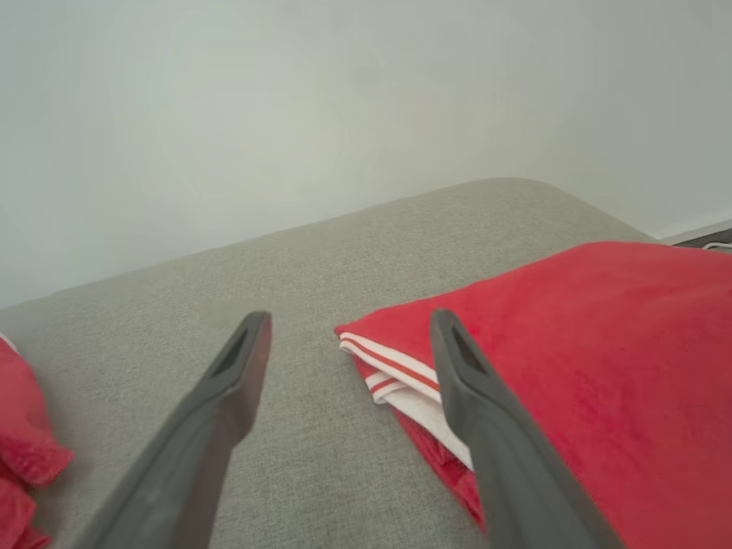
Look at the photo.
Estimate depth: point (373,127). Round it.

53 centimeters

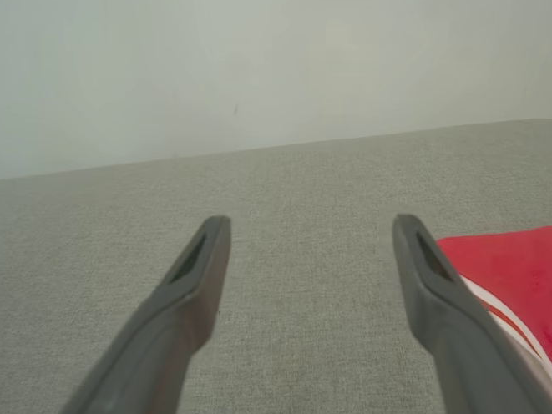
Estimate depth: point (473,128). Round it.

43 centimeters

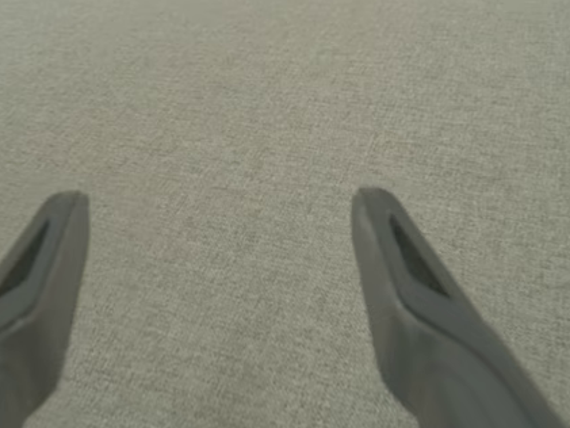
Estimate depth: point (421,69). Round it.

25 centimeters

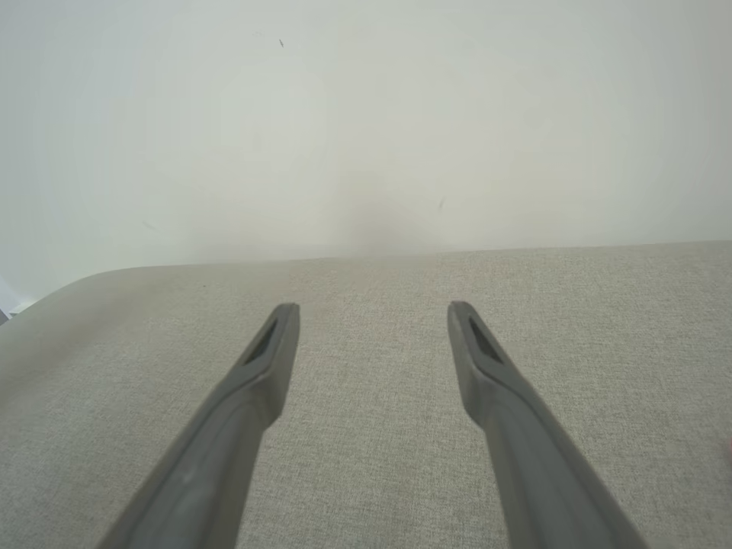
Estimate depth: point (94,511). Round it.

22 centimeters

